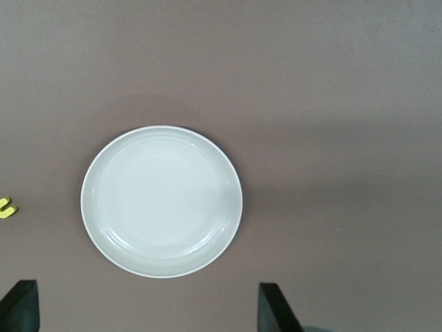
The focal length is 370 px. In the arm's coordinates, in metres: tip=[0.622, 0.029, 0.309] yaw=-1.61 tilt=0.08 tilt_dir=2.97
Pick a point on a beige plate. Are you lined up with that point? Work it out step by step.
Beige plate: at (162, 202)
Going straight down, the gripper lands at: (167, 154)
Error right in the image ≈ -0.007 m
Error up in the image ≈ -0.062 m
Image right, in the arm's axes = (cos(yaw), sin(yaw)) = (cos(-1.61), sin(-1.61)) = (-0.039, -0.999)
Image up, in the arm's axes = (-sin(yaw), cos(yaw)) = (0.999, -0.039)
Move = error right × image right + error up × image up = -0.007 × (-0.039, -0.999) + (-0.062) × (0.999, -0.039) = (-0.062, 0.009) m
Target = tip + move = (0.622, 0.029) + (-0.062, 0.009) = (0.560, 0.038) m
Length of the move = √((-0.062)² + 0.009²) = 0.063 m
Lined up (within 0.02 m)? 0.063 ≥ 0.02, so no
